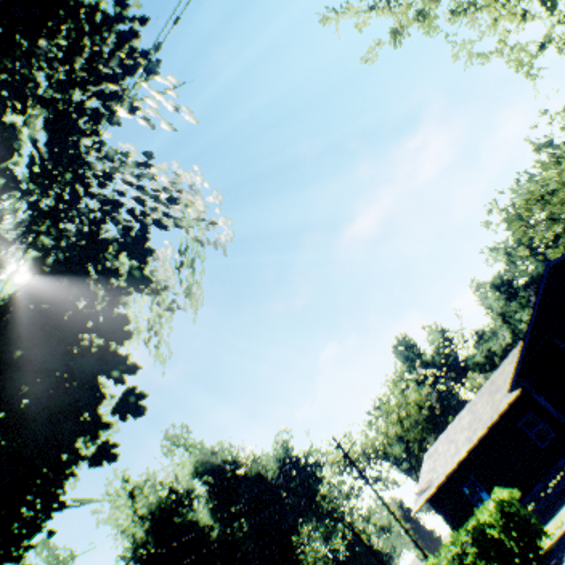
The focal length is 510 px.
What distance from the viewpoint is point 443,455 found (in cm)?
3237

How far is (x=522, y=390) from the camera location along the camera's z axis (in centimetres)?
2710

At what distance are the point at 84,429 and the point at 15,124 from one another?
6235mm

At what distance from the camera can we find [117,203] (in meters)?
9.62

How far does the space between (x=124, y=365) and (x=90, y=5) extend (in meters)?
6.79

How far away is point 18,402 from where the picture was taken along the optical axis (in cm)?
1071

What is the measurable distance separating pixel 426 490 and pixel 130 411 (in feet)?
80.6

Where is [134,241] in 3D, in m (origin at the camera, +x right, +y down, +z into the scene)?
(-3.10, -1.00, 11.27)

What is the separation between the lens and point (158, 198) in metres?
9.11

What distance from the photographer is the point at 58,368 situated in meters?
10.8

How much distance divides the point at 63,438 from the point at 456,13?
25.4 m

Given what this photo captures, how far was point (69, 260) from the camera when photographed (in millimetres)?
10926

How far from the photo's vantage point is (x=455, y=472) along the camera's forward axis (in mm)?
30434

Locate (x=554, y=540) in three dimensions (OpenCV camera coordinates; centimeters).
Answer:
(958, 874, 1879)

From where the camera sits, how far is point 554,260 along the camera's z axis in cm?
2230

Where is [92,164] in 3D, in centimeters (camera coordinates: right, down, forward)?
(-347, -227, 962)
